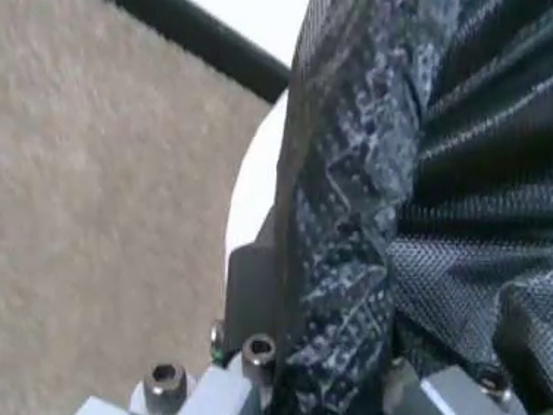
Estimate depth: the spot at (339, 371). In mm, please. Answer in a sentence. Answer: Its depth is about 84 mm.
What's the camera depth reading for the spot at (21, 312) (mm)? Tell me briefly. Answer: Looks like 390 mm.
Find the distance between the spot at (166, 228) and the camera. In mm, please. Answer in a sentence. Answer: Its depth is about 497 mm.
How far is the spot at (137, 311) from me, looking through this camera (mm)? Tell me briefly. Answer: 453 mm.
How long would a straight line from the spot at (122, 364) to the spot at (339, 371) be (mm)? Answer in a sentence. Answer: I get 390 mm.
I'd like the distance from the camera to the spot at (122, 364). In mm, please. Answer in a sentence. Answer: That's 432 mm.
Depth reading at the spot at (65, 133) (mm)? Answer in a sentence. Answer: The depth is 456 mm.
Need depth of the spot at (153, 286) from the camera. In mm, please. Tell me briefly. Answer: Around 471 mm.
